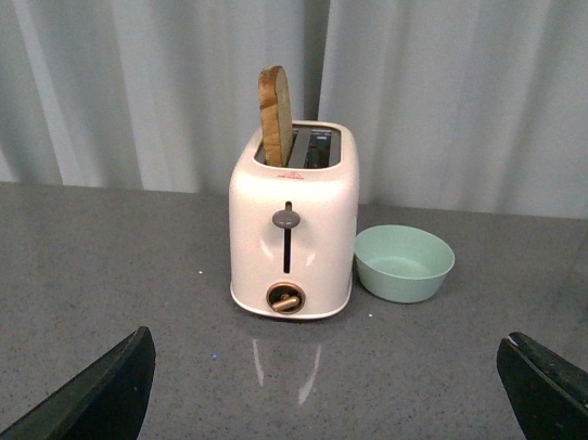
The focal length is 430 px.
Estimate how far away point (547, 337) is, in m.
0.458
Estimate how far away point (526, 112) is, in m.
0.623
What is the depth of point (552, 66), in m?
0.586
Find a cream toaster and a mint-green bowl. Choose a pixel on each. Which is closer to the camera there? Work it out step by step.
Cream toaster: pixel (292, 212), depth ≈ 37.6 cm
Mint-green bowl: pixel (404, 261), depth ≈ 56.6 cm
Depths: 37.6 < 56.6
Closer: cream toaster
